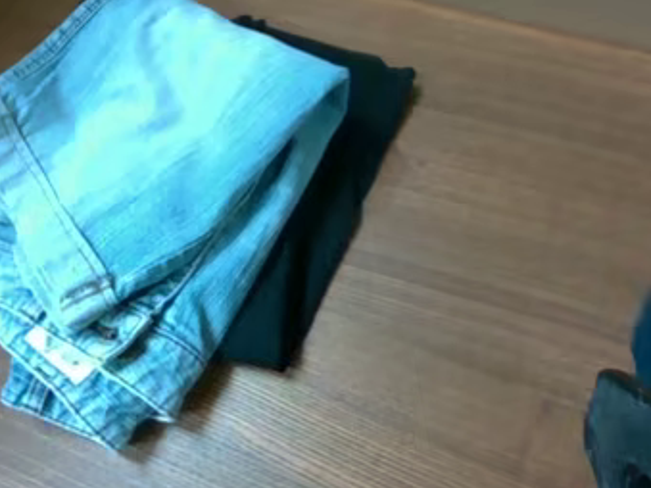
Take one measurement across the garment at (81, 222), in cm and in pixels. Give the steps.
Real size ≈ 26.4 cm
Opposite edges: (9, 353), (202, 5)
Size in the image = √((202 − 9)² + (353 − 5)²) = 398 px
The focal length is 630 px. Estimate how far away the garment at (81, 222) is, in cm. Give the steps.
Depth = focal length × real size / size in the image = 630 × 26.4 / 398 = 41.8 cm
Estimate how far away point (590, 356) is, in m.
0.379
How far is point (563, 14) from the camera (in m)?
0.483
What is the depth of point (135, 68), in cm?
43.8
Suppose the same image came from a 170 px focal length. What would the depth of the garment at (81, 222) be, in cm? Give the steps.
Depth = focal length × real size / size in the image = 170 × 26.4 / 398 = 11.3 cm
